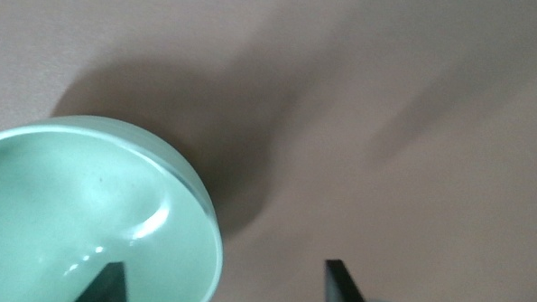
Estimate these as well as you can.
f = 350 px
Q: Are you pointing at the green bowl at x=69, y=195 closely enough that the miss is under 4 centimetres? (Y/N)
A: N
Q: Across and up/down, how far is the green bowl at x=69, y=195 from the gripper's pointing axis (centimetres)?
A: left: 9.3 centimetres and up: 2.3 centimetres
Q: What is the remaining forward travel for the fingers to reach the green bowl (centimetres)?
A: roughly 3.9 centimetres
